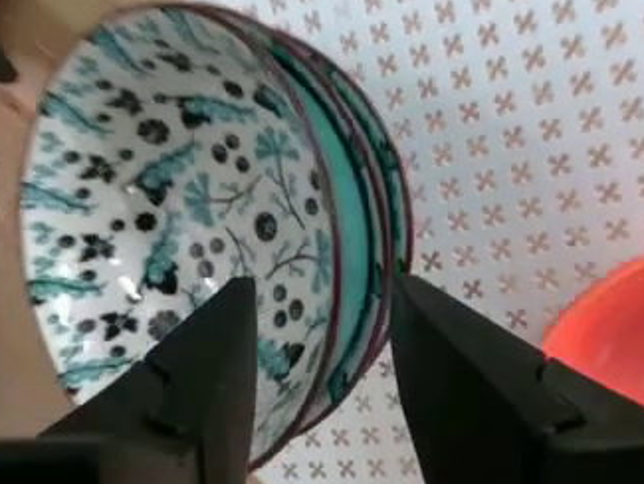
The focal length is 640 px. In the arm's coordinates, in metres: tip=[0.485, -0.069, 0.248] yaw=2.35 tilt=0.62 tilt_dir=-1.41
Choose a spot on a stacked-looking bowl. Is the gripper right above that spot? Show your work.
Stacked-looking bowl: pixel (214, 171)
Going straight down, the gripper lands at: (479, 245)
Gap right in the picture ≈ -0.077 m
Gap up in the picture ≈ 0.023 m
Picture right, in the arm's axes = (cos(yaw), sin(yaw)) = (cos(2.35), sin(2.35)) = (-0.703, 0.711)
Picture up, in the arm's axes = (-sin(yaw), cos(yaw)) = (-0.711, -0.703)
Move = gap right · picture right + gap up · picture up = -0.077 · (-0.703, 0.711) + 0.023 · (-0.711, -0.703) = (0.038, -0.071) m
New position = tip + move = (0.485, -0.069) + (0.038, -0.071) = (0.523, -0.140) m
Distance to move = √(0.038² + (-0.071)²) = 0.081 m
Lined up (within 0.02 m)? 0.081 ≥ 0.02, so no
